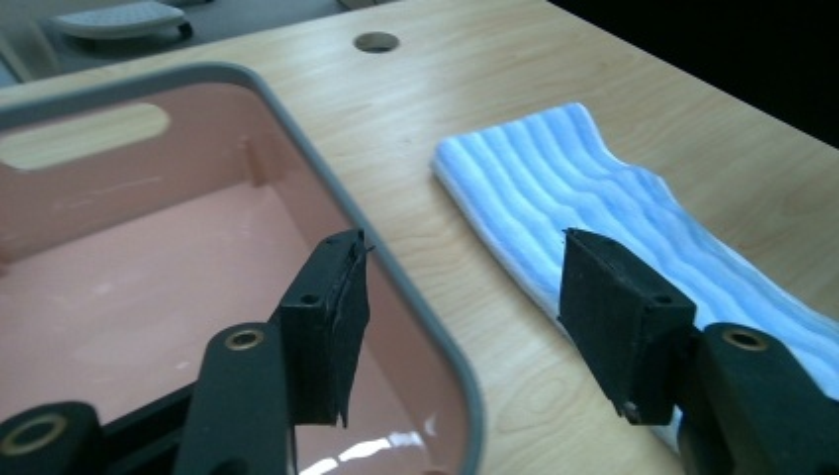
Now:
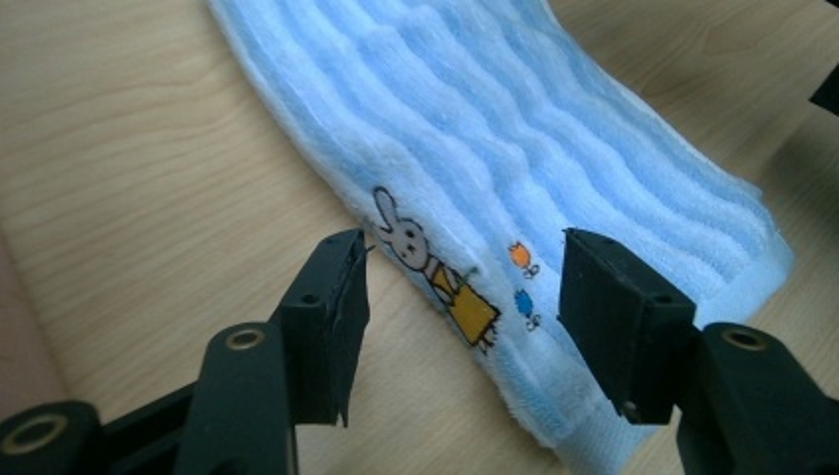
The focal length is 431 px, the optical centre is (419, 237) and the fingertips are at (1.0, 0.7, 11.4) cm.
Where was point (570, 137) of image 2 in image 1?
[696, 283]
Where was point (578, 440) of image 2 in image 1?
out of view
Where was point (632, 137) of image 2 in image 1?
[739, 284]
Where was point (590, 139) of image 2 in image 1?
[709, 285]
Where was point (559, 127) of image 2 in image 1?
[687, 276]
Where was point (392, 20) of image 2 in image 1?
[570, 202]
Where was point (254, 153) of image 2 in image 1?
[485, 284]
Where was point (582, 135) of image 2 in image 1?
[704, 282]
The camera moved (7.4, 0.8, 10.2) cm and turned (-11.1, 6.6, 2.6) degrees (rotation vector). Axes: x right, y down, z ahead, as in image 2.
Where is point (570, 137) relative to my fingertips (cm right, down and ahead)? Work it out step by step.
In image 1: (696, 283)
Lens distortion: small
Without the rotation = (696, 283) rotated by (11.1, -6.6, -2.6) degrees = (630, 188)
Parallax in x = 630 - 570 = 60 px
Pixels from centre = 630 - 419 = 211 px
Depth = (focal length * move right - pixels from centre * move ahead) / parallax = (431 * 7.4 - 211 * 10.2) / 60 = (3189.4 - 2152.2) / 60 = 1037.2 / 60 = 17.3 cm
Right of the camera = (x - centre x) * depth / focal length = (570 - 419) * 17.3 / 431 = 6.1 cm
Down from the camera = (y - centre y) * depth / focal length = (137 - 237) * 17.3 / 431 = -4.0 cm
From the fingertips = (right, down, depth) - fingertips = (6.1, -4.0, 17.3) - (1.0, 0.7, 11.4) = (5.1, -4.7, 5.9) cm
Between the fingers? no
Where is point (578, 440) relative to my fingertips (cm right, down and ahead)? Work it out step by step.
In image 1: out of view, so can't triangulate
Depth by eye ≈ 11.9 cm
Right of the camera = (x - centre x) * depth / focal length = (578 - 419) * 11.9 / 431 = 4.4 cm
Down from the camera = (y - centre y) * depth / focal length = (440 - 237) * 11.9 / 431 = 5.6 cm
From the fingertips = (right, down, depth) - fingertips = (4.4, 5.6, 11.9) - (1.0, 0.7, 11.4) = (3.4, 4.9, 0.5) cm
Between the fingers? no
